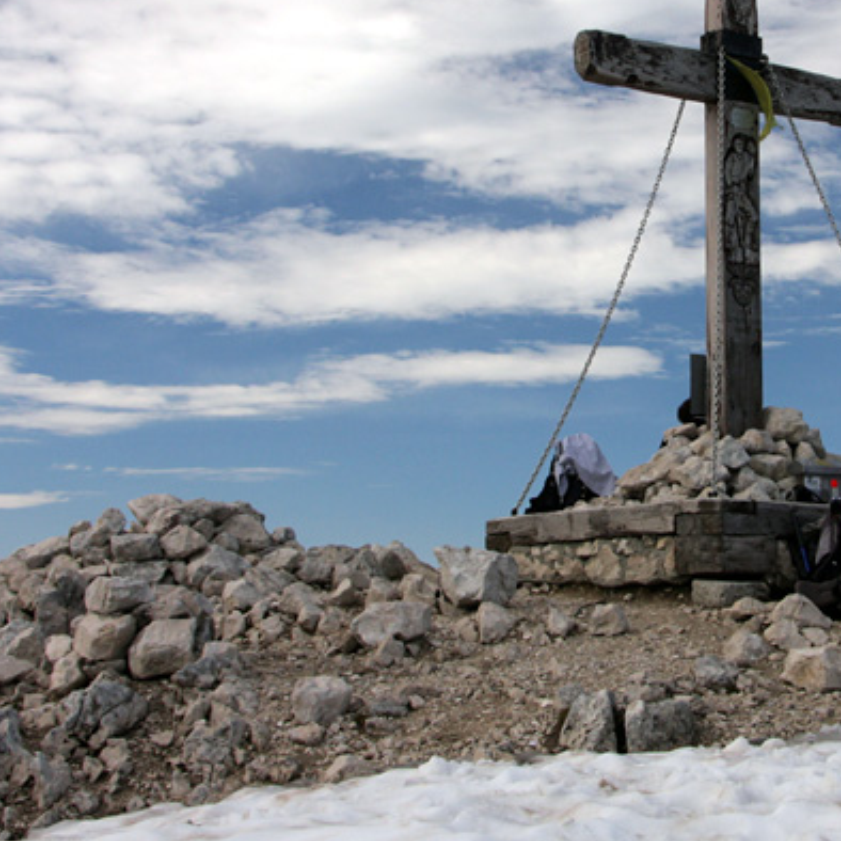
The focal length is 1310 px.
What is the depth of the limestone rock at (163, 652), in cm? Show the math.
Edges: (128, 649), (197, 649)
Actual size ≈ 31.8 cm
Size in the image = 197 - 128 = 69 px
Depth = focal length · actual size / size in the image = 1310 · 31.8 / 69 = 603.7 cm
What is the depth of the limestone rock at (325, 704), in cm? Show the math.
Edges: (290, 701), (351, 701)
Actual size ≈ 27.2 cm
Size in the image = 351 - 290 = 61 px
Depth = focal length · actual size / size in the image = 1310 · 27.2 / 61 = 584.1 cm
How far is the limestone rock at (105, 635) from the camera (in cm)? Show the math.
Edges: (72, 632), (137, 632)
Actual size ≈ 30.1 cm
Size in the image = 137 - 72 = 65 px
Depth = focal length · actual size / size in the image = 1310 · 30.1 / 65 = 606.6 cm
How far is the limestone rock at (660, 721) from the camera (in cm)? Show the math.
Edges: (624, 723), (696, 723)
Actual size ≈ 29.3 cm
Size in the image = 696 - 624 = 72 px
Depth = focal length · actual size / size in the image = 1310 · 29.3 / 72 = 533.1 cm
